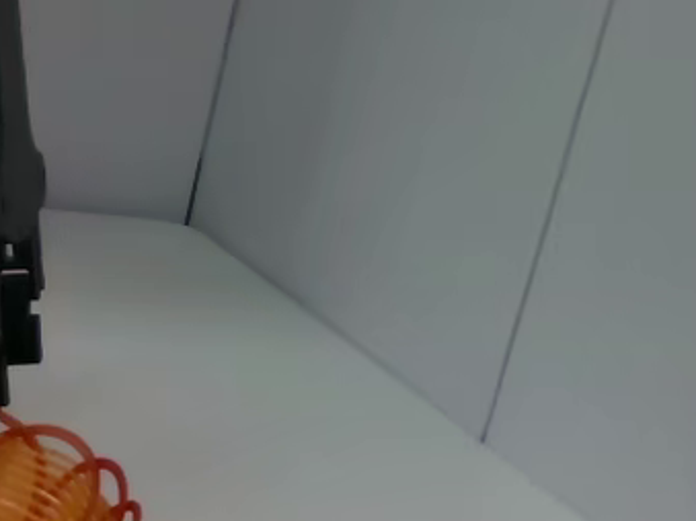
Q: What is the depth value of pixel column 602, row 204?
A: Its depth is about 23.5in.
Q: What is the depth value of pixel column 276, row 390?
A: Its depth is about 26.6in.
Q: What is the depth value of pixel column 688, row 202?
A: Its depth is about 21.7in.
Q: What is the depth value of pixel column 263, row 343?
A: Its depth is about 29.4in.
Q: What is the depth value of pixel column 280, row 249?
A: Its depth is about 33.8in.
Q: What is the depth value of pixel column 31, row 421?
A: Its depth is about 22.5in.
